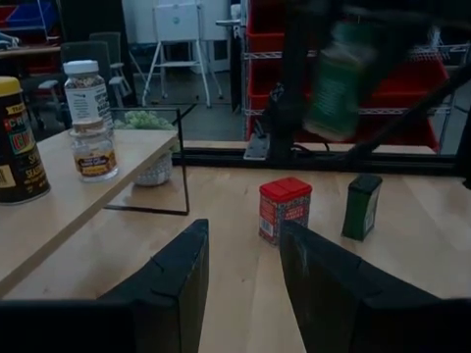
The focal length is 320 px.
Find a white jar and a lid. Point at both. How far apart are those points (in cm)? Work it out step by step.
White jar: pixel (84, 84), depth ≈ 42.5 cm
Lid: pixel (286, 189), depth ≈ 43.2 cm
Offset across the image ≈ 30.6 cm
Depth offset = 43.2 - 42.5 = 0.7 cm
Distance = √(offset across the image² + depth offset²) = √(30.6² + 0.7²) = 30.6 cm
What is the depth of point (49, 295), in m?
0.385
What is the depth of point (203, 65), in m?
5.111
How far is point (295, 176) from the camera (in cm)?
66.1
